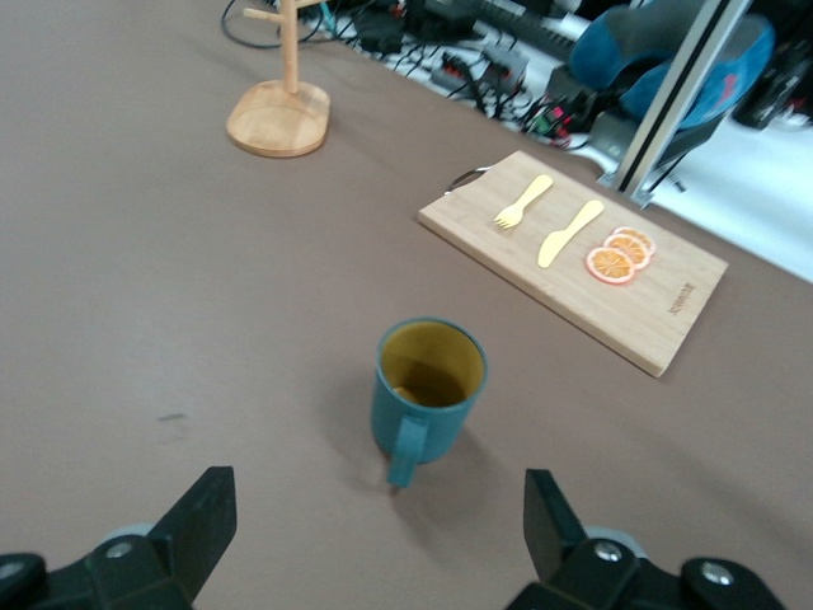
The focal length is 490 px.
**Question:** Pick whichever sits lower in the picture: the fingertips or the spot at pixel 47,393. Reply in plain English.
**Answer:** In the picture, the fingertips appear lower than the spot at pixel 47,393.

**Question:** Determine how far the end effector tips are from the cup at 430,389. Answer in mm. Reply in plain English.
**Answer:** 275 millimetres from the fingertips.

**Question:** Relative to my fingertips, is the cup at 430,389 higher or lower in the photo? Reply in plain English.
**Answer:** In the photo, the cup at 430,389 appears higher than the fingertips.

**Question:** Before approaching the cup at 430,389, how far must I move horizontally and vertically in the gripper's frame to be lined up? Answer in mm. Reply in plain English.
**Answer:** You'd move 27 millimetres to the right and 32 millimetres down.

